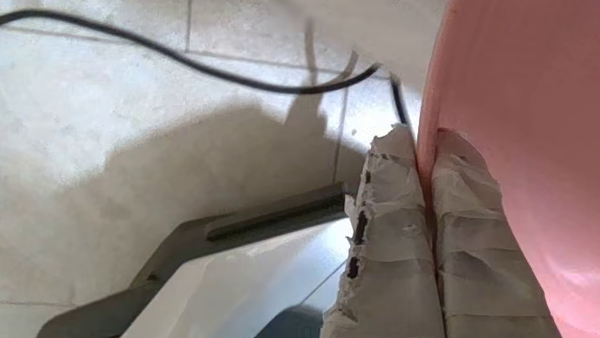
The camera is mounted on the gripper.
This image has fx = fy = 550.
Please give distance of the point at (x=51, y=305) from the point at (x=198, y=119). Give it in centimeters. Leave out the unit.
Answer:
30
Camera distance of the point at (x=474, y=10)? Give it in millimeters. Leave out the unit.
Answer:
134
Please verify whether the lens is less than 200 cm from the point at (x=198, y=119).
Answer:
Yes
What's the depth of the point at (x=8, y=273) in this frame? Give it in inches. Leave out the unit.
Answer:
27
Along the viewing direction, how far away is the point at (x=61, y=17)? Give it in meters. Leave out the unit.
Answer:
0.60
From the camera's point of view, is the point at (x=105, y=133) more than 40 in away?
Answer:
No
